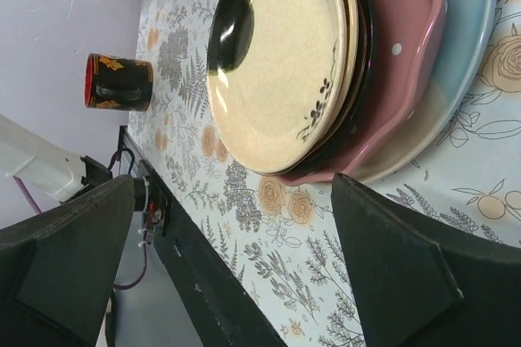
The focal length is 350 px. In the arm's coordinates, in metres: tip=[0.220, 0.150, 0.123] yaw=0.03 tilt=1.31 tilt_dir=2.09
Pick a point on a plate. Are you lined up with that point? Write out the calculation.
Plate: at (280, 20)
Where the gripper would land, going straight down: (401, 183)
Gap right in the image ≈ -0.045 m
Gap up in the image ≈ 0.108 m
Image right, in the arm's axes = (cos(yaw), sin(yaw)) = (cos(0.03), sin(0.03)) = (1.000, 0.030)
Image up, in the arm's axes = (-sin(yaw), cos(yaw)) = (-0.030, 1.000)
Move = gap right × image right + gap up × image up = -0.045 × (1.000, 0.030) + 0.108 × (-0.030, 1.000) = (-0.048, 0.107) m
Goal = tip + move = (0.220, 0.150) + (-0.048, 0.107) = (0.172, 0.257) m
Distance to move = √((-0.048)² + 0.107²) = 0.117 m
Lined up (within 0.02 m)? 0.117 ≥ 0.02, so no
